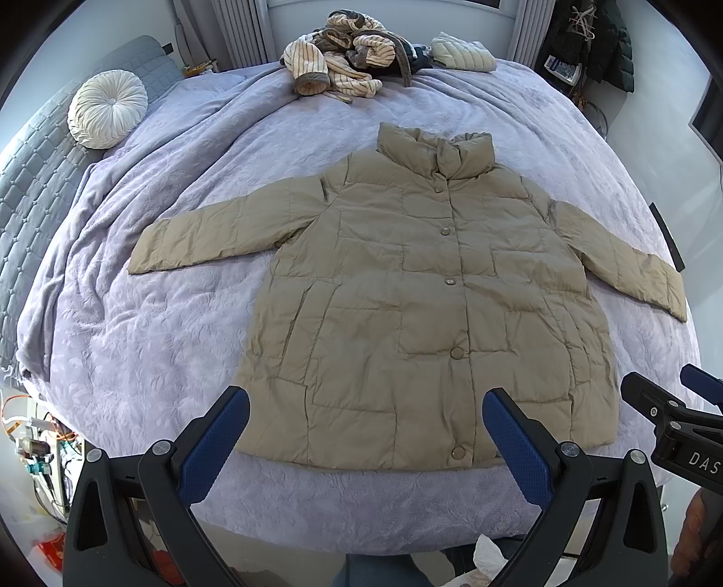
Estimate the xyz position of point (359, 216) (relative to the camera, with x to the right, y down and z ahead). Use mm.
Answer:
(-5, -149, 440)

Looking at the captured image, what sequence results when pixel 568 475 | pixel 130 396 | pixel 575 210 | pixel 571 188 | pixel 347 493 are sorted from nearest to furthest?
pixel 568 475, pixel 347 493, pixel 130 396, pixel 575 210, pixel 571 188

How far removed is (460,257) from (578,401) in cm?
27.7

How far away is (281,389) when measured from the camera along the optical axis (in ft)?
1.051

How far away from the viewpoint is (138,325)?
0.399 metres

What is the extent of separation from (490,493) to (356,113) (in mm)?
850

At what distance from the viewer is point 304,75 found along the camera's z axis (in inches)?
24.26

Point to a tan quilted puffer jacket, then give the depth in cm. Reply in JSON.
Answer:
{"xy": [420, 298], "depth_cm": 36.3}

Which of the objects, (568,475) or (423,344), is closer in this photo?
(568,475)

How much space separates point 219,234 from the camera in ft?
1.495

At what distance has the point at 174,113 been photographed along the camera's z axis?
67.6cm

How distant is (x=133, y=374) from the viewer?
0.360 meters

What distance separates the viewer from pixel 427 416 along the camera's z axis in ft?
0.965

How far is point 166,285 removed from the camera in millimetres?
435

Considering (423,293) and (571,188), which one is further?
(571,188)

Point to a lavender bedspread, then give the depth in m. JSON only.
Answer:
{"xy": [149, 316], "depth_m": 0.406}

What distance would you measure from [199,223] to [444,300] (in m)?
0.478

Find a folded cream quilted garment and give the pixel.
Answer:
[461, 52]

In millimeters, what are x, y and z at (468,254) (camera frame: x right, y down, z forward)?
(162, -81, 401)

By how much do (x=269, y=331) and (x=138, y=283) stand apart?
354 mm

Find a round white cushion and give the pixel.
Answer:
(107, 109)
